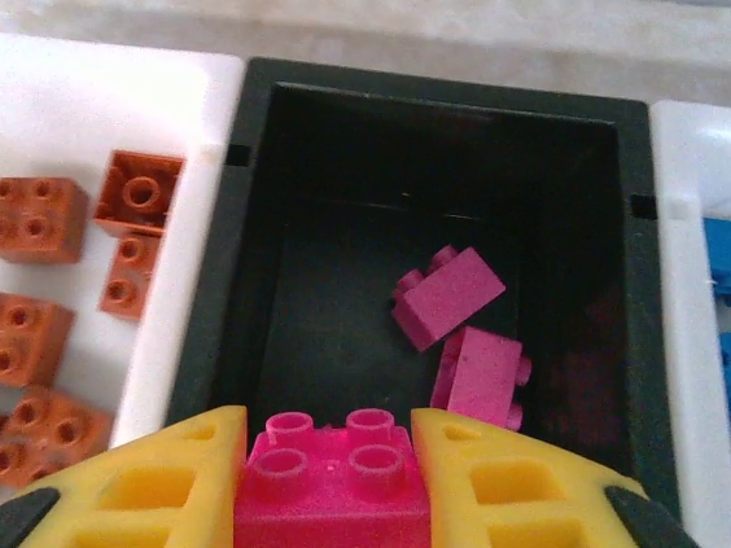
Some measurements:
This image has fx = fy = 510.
Check whether the width of the magenta brick @ (436, 302) is under 3.7cm.
yep

Sanity check: how long is the magenta brick @ (436, 302) really (cm)? No need to be exact.
4cm

Find the depth of the black bin @ (360, 171). Use cm. No need to be exact.
19cm

what is distance between the pink brick @ (490, 367) and the magenta brick @ (436, 302)
Use cm. No need to be exact.
3cm

